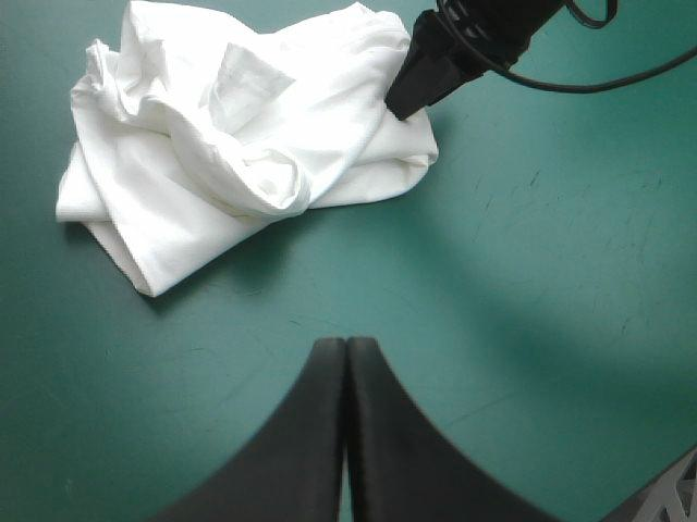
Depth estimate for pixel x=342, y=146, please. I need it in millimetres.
I'd say 399 mm.
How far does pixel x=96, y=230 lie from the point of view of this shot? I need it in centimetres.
Close to 34.9 cm.
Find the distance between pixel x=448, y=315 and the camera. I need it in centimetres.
The camera is 38.9 cm from pixel x=448, y=315.
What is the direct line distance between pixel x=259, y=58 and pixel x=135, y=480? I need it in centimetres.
Around 26.6 cm.
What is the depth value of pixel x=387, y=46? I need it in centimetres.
The depth is 42.0 cm.
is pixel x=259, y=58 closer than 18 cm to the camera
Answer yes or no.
no
